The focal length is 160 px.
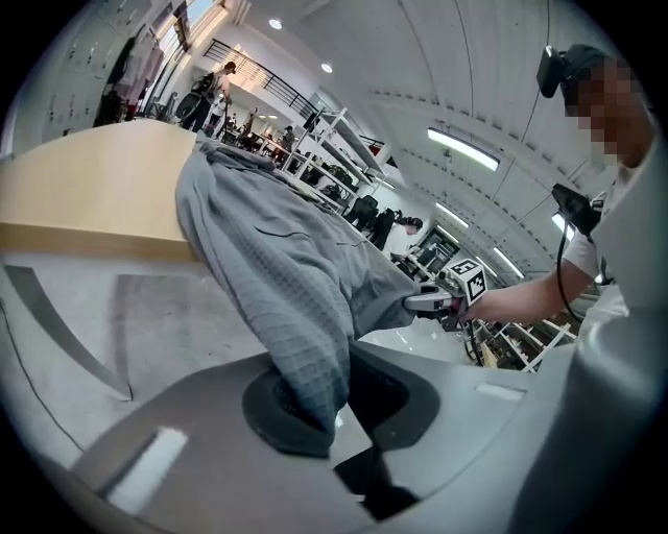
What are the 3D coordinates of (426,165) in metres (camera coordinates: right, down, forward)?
(2.417, -2.505, 3.279)

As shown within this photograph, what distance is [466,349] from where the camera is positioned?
10.346 ft

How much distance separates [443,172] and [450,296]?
4298mm

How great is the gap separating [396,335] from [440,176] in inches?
155.48

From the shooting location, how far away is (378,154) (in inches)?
136.23

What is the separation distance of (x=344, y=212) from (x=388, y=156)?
209.2 centimetres

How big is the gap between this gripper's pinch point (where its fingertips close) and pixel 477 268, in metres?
0.328

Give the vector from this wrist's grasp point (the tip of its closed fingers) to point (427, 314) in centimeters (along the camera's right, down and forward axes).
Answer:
(21.9, 6.9, 22.0)

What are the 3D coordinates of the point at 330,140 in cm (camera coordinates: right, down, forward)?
(-2.0, -193.1, 209.8)

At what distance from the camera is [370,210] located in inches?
116.07

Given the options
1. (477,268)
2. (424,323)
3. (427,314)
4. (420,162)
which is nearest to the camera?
(477,268)

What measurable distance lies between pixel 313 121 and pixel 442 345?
4.656 meters

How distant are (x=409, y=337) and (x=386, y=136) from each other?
421.0cm

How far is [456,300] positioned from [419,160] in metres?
4.536

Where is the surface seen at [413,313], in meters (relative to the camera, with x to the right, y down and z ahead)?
(0.184, 0.113, 0.320)

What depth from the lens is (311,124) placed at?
214.3cm

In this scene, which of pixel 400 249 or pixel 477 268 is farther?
pixel 400 249

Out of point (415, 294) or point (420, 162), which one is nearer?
point (415, 294)

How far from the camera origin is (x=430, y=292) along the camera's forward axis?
32.7 centimetres

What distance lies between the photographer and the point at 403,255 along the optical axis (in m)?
1.912

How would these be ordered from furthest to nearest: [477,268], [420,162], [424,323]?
[420,162] > [424,323] > [477,268]

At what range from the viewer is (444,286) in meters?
0.304

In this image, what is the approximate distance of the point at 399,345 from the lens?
1.690 meters

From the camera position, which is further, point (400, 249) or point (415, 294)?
point (400, 249)

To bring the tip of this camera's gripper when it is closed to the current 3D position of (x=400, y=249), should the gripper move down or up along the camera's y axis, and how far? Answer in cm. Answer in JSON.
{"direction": "up", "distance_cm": 22.6}

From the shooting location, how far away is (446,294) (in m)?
0.280
